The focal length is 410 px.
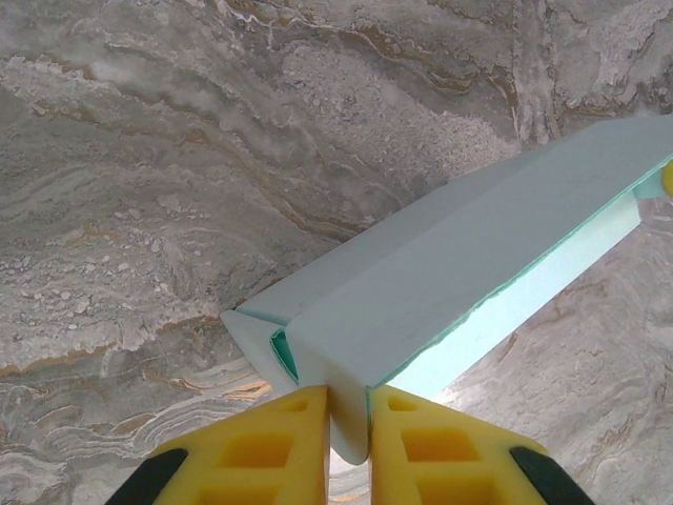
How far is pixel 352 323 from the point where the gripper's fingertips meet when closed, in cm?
1.9

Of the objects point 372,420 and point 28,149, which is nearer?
point 372,420

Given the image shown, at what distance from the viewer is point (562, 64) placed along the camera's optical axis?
11.96 inches

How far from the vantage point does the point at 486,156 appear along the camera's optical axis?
0.884 feet

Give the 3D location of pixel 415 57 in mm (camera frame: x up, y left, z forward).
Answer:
(119, -45, 250)

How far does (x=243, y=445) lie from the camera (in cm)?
7.0

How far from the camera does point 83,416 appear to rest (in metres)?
0.17

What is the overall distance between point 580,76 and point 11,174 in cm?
36.4

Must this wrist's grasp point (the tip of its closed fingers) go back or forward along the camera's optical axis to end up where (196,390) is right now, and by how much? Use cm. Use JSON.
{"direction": "forward", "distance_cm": 9.8}

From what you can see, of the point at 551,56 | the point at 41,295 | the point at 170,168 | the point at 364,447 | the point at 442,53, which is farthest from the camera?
the point at 551,56

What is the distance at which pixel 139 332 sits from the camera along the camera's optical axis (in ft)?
0.60

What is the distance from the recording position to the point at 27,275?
16.6 cm

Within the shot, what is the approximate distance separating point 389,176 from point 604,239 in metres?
0.12

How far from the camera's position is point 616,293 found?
320mm

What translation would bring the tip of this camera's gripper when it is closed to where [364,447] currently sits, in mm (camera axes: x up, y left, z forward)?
(-6, -3, -6)

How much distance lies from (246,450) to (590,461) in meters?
0.33

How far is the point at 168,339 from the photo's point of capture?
0.19 m

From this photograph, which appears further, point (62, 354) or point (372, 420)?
point (62, 354)

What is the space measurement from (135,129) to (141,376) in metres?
0.11

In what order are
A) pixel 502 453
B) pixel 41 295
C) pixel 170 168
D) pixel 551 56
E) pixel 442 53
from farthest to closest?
1. pixel 551 56
2. pixel 442 53
3. pixel 170 168
4. pixel 41 295
5. pixel 502 453

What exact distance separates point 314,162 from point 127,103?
0.09 metres

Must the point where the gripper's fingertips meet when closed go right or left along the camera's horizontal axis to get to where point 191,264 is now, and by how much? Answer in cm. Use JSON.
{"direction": "left", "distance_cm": 7.1}

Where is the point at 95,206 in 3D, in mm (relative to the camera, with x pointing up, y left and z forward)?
(20, 107, 177)

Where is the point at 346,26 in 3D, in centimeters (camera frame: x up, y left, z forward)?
(12.7, -0.3, 23.1)

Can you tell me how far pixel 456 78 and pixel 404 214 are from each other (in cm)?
11.1

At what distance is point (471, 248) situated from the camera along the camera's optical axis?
4.30 inches

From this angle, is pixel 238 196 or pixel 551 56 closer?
pixel 238 196
